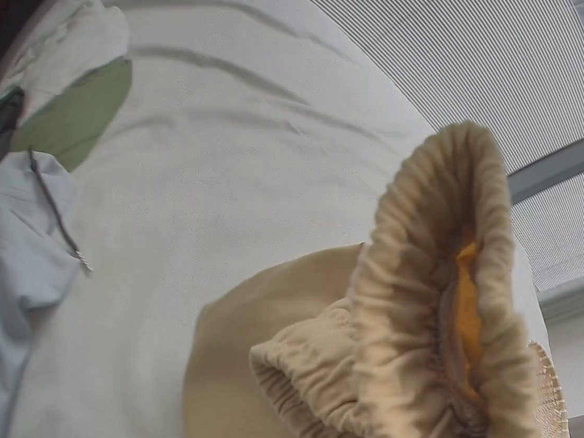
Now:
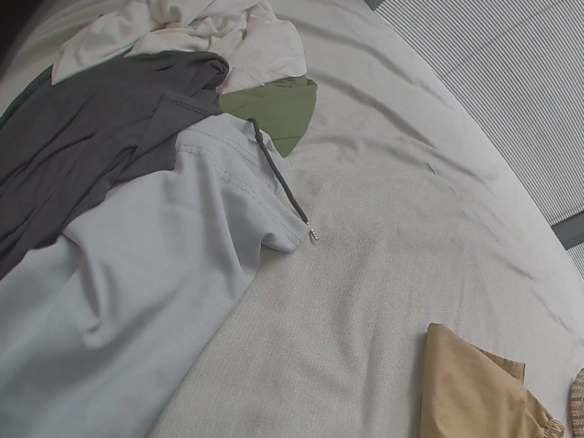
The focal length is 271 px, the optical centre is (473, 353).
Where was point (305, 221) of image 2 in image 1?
[74, 253]
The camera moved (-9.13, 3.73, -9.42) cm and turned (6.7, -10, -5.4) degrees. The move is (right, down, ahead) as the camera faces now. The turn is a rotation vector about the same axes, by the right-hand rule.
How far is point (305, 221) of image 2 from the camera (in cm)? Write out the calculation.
Same point in image 1: (74, 253)
Lens distortion: too large to triangulate
Estimated depth ~ 20.7 cm
